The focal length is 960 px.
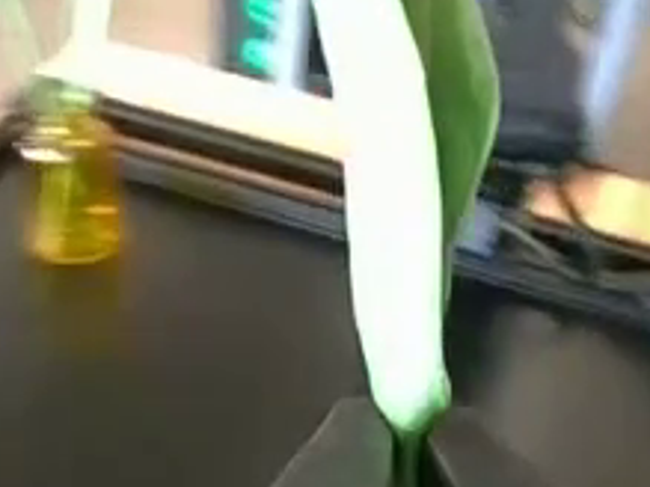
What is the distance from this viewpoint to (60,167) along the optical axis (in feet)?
2.019

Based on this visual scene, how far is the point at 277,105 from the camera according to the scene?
2.754 ft

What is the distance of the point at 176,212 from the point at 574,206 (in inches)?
11.30

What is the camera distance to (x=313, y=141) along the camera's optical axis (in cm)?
80.1

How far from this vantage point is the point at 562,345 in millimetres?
637

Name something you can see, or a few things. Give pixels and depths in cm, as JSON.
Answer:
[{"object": "long leaf", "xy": [396, 96], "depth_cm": 9.7}]

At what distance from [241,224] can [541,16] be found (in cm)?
25.7

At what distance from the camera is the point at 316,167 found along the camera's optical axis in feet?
2.453

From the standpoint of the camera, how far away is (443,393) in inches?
3.99

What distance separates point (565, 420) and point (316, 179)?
0.888 ft

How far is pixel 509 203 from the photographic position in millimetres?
667

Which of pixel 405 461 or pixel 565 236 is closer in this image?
pixel 405 461

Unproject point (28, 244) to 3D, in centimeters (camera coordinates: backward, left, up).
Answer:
(-66.7, 20.6, -0.1)

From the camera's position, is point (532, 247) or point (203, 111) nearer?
point (532, 247)

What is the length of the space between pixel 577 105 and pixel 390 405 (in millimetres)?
544

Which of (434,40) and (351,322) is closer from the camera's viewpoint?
(434,40)

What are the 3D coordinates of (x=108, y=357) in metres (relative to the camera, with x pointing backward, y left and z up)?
(-0.590, 0.134, -0.071)

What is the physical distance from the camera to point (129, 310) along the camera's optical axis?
0.626 metres
